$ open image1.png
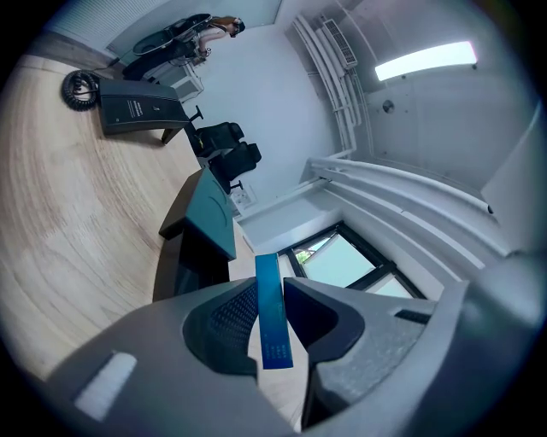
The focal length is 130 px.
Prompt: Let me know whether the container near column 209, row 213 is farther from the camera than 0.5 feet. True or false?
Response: true

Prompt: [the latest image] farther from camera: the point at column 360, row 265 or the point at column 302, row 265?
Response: That would be the point at column 302, row 265.

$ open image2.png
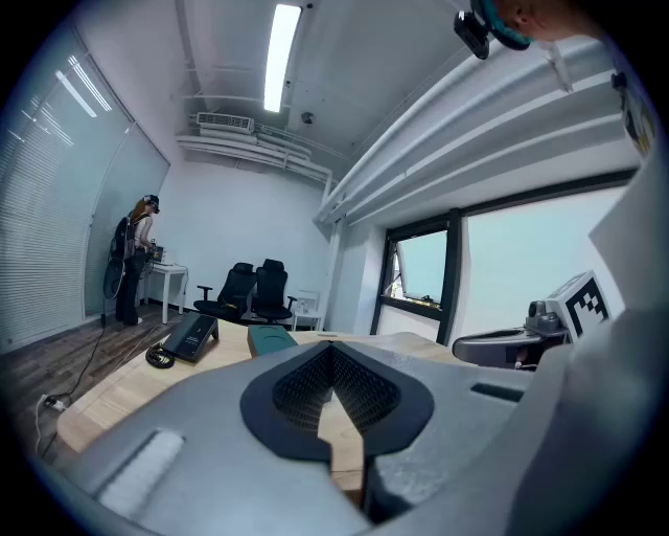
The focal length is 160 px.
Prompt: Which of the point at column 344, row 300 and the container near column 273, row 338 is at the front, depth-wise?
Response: Should be the container near column 273, row 338.

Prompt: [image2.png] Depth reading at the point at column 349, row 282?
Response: 7.2 feet, roughly.

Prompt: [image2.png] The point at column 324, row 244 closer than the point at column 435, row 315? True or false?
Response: false

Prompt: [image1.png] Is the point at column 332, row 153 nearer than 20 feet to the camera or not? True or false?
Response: true

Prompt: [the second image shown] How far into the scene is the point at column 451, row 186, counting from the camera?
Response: Its depth is about 3.1 feet.

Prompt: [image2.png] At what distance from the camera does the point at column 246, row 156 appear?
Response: Close to 7.0 feet.

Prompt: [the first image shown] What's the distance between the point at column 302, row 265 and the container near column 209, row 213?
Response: Roughly 6.3 feet.

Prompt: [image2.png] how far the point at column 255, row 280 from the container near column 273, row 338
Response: About 6.3 feet.

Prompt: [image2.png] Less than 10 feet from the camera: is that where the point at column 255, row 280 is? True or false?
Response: true

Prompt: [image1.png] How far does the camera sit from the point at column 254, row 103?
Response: The camera is 5.9 feet from the point at column 254, row 103.

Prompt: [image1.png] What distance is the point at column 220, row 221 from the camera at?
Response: About 1.0 feet from the camera.

